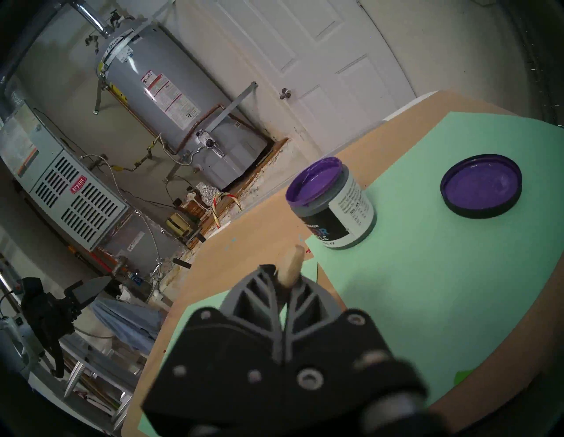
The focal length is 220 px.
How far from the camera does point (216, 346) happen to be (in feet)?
0.20

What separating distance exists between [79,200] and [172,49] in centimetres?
125.6

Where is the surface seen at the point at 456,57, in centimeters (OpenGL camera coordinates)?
(67.1, 58.9, -63.5)

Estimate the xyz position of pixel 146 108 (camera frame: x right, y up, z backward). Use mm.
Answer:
(-964, 749, -1416)

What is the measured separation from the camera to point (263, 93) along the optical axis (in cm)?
152.1

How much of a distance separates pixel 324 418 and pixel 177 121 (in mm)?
1744

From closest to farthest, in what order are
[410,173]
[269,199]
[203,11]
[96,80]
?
[410,173] → [269,199] → [203,11] → [96,80]

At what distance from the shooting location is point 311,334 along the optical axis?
0.07 meters

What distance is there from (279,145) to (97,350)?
69.21 inches

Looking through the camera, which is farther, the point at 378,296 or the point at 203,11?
the point at 203,11

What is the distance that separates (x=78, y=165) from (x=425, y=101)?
156.3 centimetres

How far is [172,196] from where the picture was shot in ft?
6.46

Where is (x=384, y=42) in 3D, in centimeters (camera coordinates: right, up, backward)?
(44.7, 72.6, -78.8)

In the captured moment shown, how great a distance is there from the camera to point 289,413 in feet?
0.14

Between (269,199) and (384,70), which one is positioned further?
(384,70)

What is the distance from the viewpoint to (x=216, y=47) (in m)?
1.39

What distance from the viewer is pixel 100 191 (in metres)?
1.10

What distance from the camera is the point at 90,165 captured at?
1117mm

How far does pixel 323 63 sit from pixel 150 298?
1708mm

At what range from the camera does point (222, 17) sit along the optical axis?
1157mm

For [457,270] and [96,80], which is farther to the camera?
[96,80]

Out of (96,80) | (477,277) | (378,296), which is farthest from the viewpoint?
(96,80)

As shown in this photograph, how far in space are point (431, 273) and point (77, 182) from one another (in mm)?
1548
